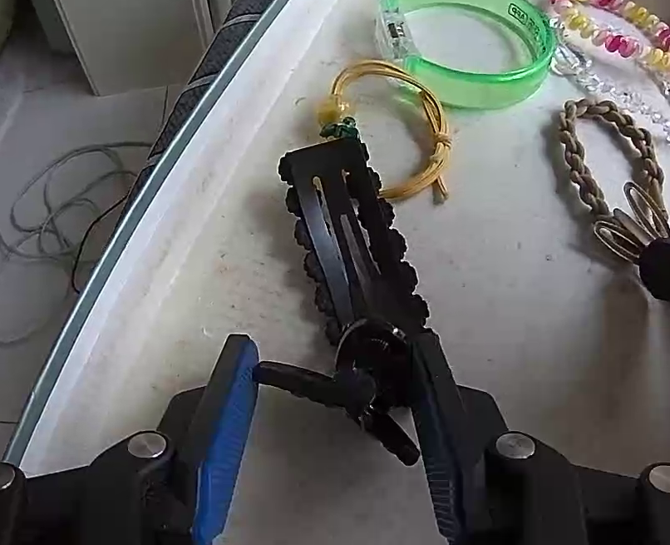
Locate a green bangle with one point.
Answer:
(460, 37)

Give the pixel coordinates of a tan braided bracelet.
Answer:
(607,164)

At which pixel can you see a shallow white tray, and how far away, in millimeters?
[128, 230], 124 millimeters

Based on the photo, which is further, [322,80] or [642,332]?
[322,80]

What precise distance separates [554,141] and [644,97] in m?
0.060

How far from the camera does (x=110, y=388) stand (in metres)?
0.129

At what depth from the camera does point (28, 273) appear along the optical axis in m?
0.774

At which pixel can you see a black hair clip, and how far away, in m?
[351,230], 0.147 m

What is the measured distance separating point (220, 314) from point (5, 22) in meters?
1.125

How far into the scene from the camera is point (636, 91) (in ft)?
0.600

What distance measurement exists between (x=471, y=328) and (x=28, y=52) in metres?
1.294

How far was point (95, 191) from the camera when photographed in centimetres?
84.7

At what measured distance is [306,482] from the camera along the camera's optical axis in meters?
0.124

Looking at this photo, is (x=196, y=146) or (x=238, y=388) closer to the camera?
(x=238, y=388)

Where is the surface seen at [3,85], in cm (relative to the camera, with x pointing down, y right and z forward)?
(-41.8, -78.3, 96.4)

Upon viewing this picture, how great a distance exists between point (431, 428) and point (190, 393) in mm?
47

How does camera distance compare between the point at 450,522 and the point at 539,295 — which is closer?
the point at 450,522

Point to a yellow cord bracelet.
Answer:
(402, 124)

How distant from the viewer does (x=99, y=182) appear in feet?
2.811

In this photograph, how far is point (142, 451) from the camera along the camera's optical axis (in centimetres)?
7.7

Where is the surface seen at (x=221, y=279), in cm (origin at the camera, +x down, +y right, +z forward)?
(0.2, -3.4, 15.1)

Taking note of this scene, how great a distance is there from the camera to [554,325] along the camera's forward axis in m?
0.140
